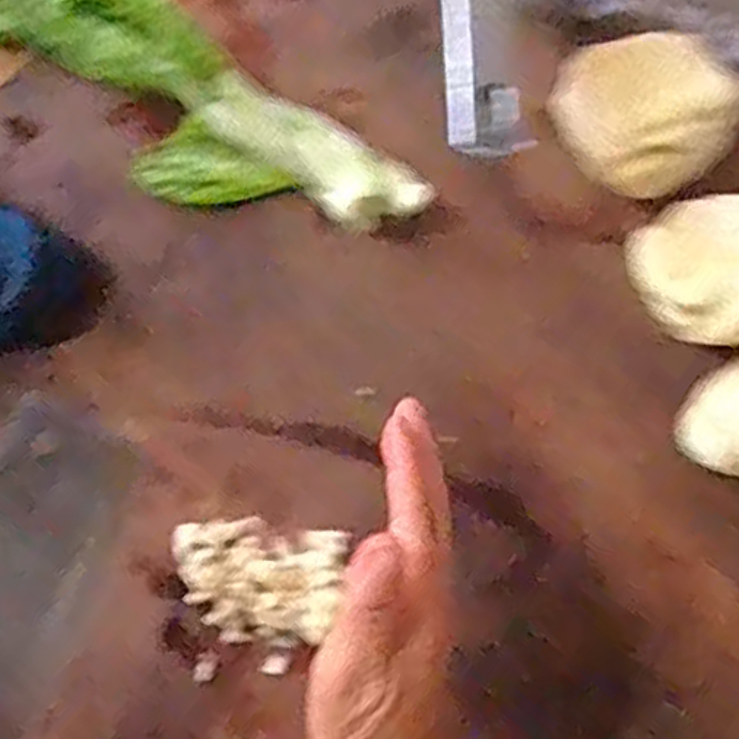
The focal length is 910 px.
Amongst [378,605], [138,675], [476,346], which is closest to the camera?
[378,605]

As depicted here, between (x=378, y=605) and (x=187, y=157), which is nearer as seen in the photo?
(x=378, y=605)

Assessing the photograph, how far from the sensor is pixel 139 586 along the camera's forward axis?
0.423 m

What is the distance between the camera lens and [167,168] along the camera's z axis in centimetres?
45.4

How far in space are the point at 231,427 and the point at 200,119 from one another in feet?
0.509

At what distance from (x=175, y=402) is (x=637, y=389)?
227 mm

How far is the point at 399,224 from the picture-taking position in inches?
17.78

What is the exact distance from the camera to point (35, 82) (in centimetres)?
45.8

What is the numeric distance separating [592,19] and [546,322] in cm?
15.9

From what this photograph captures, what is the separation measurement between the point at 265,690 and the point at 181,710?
0.126ft

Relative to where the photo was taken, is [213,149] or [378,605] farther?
[213,149]

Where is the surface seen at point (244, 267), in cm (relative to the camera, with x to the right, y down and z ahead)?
(-6.3, -5.1, 45.6)

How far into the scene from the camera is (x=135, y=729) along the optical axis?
419mm

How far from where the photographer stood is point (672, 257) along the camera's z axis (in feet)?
1.454

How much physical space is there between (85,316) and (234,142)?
0.114 m

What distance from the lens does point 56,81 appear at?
45.8 cm

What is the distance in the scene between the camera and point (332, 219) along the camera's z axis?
456mm

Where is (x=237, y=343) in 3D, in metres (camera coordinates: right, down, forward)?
(-0.066, -0.013, 0.449)

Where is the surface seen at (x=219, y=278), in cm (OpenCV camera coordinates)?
(-7.6, -4.6, 45.5)

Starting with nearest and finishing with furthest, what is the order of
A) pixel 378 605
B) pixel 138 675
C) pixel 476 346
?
pixel 378 605, pixel 138 675, pixel 476 346

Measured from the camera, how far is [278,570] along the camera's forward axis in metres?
0.430

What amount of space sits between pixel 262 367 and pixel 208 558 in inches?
3.68
